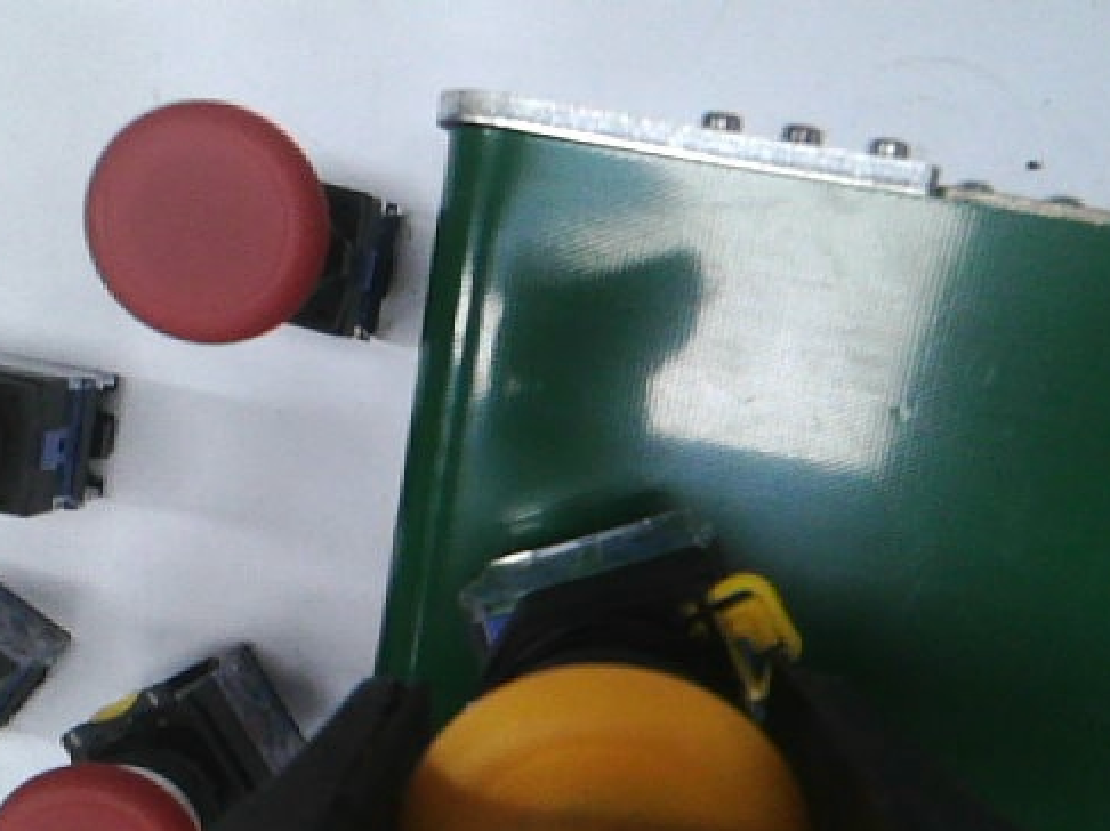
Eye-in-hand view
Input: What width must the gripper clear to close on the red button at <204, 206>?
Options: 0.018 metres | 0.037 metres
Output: 0.037 metres
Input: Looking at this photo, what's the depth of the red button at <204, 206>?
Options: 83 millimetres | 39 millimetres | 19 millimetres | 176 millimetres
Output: 176 millimetres
